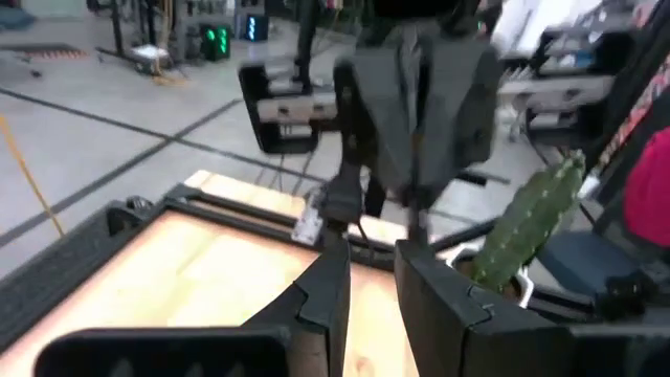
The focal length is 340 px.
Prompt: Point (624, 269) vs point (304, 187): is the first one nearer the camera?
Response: yes

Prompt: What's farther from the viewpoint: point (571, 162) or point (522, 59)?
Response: point (571, 162)

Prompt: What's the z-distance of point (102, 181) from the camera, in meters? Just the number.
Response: 2.14

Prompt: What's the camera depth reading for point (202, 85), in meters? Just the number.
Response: 3.97

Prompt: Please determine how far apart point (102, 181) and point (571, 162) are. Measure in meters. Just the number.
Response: 2.48

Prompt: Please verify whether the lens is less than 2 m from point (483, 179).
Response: yes

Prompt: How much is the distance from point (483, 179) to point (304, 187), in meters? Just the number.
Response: 1.68

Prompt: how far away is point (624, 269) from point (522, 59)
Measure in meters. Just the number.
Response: 1.70

